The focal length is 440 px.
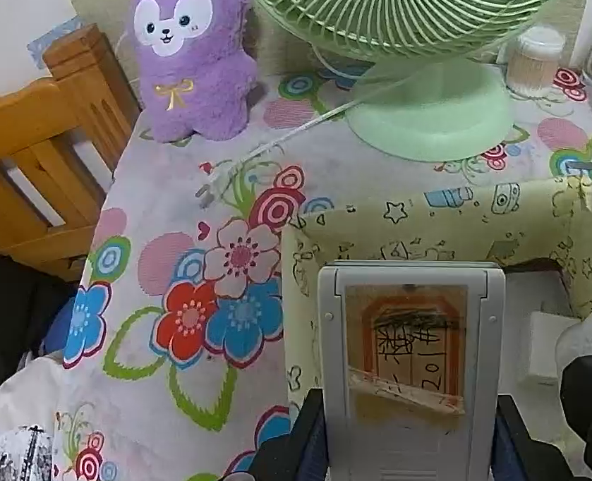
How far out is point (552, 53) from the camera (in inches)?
14.43

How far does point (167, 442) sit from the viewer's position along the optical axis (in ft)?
0.955

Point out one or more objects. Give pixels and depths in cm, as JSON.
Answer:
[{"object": "remote", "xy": [411, 398], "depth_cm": 9.5}]

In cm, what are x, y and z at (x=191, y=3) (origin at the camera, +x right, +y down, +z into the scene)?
(-11.4, -22.8, 36.9)

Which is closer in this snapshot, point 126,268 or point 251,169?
point 126,268

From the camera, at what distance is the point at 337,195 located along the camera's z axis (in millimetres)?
386

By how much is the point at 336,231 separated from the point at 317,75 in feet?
1.041

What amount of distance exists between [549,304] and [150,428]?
1.043 ft

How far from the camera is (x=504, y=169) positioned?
0.366 meters

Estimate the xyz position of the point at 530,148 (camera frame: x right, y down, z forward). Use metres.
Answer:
(0.224, -0.097, 0.375)

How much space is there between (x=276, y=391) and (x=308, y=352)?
98 mm

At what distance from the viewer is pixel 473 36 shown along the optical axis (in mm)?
251

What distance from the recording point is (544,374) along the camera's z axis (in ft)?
0.742

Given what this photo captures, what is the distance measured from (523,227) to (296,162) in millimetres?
233

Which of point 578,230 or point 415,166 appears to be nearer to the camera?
point 578,230

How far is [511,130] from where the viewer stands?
39.4 centimetres

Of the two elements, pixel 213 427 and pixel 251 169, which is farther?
pixel 251 169

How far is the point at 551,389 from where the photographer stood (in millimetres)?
241
